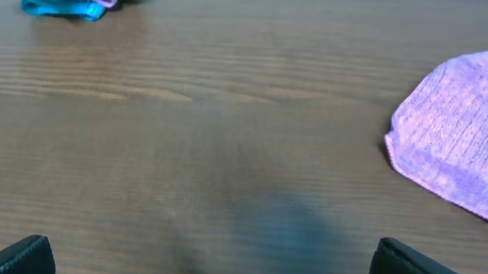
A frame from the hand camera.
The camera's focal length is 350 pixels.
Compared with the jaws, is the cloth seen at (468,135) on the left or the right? right
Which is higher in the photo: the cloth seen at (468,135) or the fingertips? the cloth seen at (468,135)
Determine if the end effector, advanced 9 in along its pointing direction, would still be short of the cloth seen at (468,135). nope
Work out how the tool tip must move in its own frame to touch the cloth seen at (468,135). right: 8.1 in, down: 2.0 in and forward: 6.8 in
